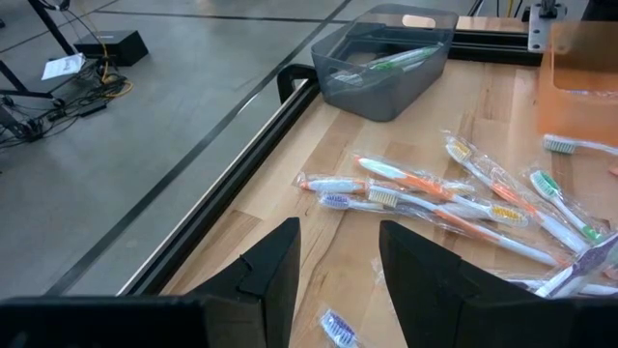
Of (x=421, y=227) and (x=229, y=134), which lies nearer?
(x=421, y=227)

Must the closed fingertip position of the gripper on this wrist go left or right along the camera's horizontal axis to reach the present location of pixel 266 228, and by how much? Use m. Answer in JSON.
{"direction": "left", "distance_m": 0.059}

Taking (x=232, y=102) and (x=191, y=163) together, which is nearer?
(x=191, y=163)

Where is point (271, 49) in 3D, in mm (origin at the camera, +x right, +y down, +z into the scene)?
(-343, -1090, 2683)

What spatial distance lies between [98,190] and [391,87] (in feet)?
6.16

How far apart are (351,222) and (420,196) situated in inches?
3.01

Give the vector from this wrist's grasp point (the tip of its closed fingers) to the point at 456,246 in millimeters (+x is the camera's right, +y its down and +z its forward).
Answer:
(123, 46, 177)

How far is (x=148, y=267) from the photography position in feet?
0.99

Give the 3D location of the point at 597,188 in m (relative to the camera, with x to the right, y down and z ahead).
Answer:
(0.283, 0.011, 0.307)

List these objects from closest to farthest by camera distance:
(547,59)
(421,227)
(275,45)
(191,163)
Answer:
(421,227), (547,59), (191,163), (275,45)

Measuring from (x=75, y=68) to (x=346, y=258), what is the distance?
3.22 m

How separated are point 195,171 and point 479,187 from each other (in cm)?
162.1

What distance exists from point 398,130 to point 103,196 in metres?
1.81

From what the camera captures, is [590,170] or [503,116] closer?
[590,170]

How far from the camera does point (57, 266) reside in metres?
1.42

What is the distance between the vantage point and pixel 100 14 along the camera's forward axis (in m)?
3.86

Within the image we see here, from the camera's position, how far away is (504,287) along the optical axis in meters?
0.06

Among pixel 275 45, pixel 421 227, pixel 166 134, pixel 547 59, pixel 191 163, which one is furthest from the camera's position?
pixel 275 45

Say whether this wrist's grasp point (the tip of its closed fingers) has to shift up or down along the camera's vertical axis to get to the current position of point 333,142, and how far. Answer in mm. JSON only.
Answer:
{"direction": "up", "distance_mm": 64}

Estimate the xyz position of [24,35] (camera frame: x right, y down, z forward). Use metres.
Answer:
(-3.301, -1.624, 3.568)

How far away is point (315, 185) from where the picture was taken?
0.35 meters

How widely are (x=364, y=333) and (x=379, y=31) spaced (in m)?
0.50

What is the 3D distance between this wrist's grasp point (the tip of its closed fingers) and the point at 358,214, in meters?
0.22

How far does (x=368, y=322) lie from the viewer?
0.25 metres

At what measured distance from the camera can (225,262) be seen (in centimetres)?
31.1

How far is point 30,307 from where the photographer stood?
36mm

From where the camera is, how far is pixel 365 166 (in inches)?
14.16
